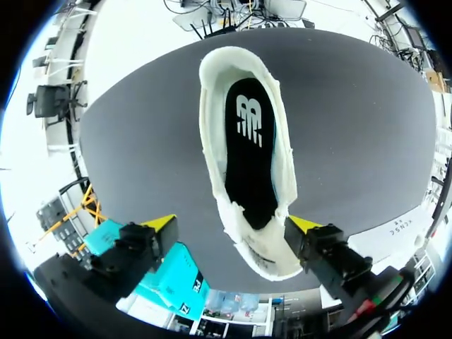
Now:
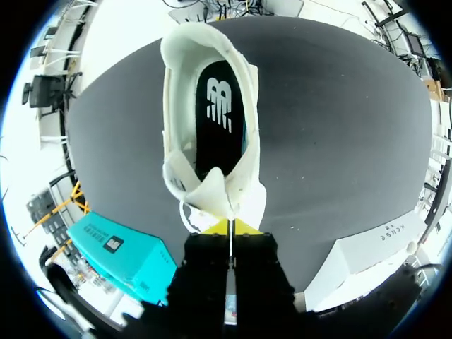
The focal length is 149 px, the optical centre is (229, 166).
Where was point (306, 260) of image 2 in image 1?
hidden
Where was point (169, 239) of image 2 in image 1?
[191, 244]
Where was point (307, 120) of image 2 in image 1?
[321, 126]
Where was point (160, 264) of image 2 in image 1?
[184, 268]
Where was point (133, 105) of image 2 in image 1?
[152, 117]
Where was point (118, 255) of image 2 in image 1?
hidden
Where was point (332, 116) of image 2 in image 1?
[343, 121]
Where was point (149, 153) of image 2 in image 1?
[172, 163]
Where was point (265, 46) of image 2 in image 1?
[279, 56]
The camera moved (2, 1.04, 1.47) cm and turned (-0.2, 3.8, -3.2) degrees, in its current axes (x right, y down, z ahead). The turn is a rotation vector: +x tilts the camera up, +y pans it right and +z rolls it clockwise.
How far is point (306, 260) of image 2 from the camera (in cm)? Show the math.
In image 1: hidden, so can't triangulate
Depth by eye ≈ 25.9 cm
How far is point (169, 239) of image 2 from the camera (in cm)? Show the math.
In image 1: (191, 244)
Lens distortion: too large to triangulate
Depth by eye ≈ 30.1 cm
